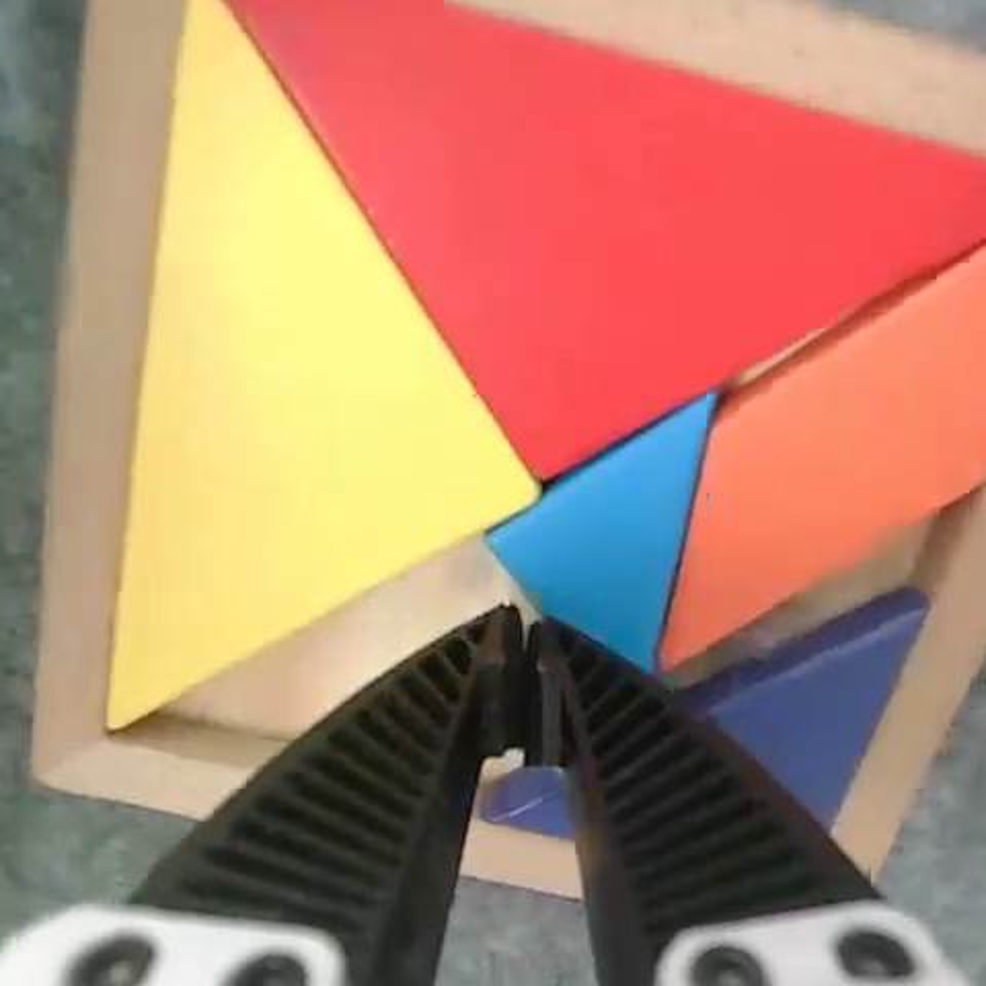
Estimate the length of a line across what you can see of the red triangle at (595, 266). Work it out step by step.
True size ≈ 5.1 cm
Edge pixels: (535, 473), (655, 61)
Size in pixels = √((655 - 535)² + (473 - 61)²) = 429 px
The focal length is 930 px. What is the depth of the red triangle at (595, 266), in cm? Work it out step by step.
Distance from the camera = focal length · true size / size in pixels = 930 · 5.1 / 429 = 11.1 cm
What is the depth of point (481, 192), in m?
0.110
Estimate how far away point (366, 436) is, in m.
0.119
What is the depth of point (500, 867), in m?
0.144
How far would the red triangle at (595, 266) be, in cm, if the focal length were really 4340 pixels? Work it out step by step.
Distance from the camera = focal length · true size / size in pixels = 4340 · 5.1 / 429 = 51.6 cm
